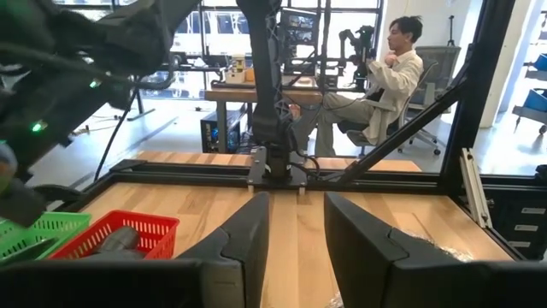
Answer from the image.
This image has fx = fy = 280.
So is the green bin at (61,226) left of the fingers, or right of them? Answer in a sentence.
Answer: From the hand's current position, the green bin at (61,226) is to the left.
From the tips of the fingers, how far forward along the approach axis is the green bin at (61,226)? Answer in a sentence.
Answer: Along where the gripper points, the separation between its tips and the green bin at (61,226) is 0.25 meters.
